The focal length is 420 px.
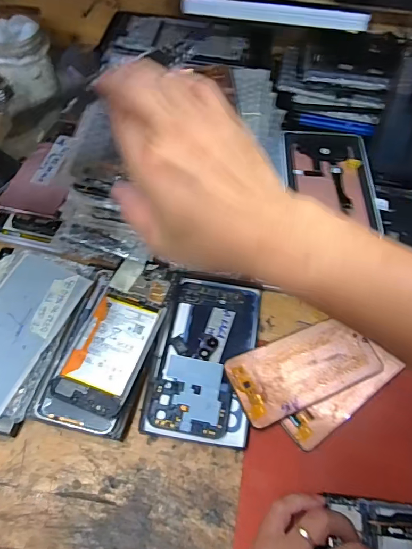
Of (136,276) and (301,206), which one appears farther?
(136,276)

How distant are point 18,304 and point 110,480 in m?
0.195

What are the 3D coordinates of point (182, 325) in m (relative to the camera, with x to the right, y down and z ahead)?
(-0.025, 0.055, 0.453)

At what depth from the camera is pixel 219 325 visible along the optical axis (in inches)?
17.86

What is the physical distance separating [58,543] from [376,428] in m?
0.296

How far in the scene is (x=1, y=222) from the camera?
507 millimetres

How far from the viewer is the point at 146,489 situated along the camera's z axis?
374 mm

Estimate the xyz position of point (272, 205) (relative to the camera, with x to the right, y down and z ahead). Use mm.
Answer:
(39, -41, 248)

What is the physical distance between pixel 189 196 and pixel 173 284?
217mm

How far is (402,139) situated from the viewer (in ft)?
1.573

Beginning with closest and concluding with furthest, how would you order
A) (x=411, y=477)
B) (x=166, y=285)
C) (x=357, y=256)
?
(x=357, y=256) < (x=411, y=477) < (x=166, y=285)

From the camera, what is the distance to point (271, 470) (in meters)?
0.382

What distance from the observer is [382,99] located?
465mm

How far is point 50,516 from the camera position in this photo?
365 millimetres

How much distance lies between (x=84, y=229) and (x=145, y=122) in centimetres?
21.8

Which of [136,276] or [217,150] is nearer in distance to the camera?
[217,150]

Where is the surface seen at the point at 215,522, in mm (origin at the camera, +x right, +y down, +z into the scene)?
(8, 211, 362)

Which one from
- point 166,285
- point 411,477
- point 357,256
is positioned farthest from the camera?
point 166,285

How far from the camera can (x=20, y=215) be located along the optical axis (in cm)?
50.4

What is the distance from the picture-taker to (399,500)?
36.1 cm

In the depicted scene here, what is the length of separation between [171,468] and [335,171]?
357 mm

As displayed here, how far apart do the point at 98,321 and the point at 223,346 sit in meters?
0.130

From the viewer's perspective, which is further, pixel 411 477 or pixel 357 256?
pixel 411 477
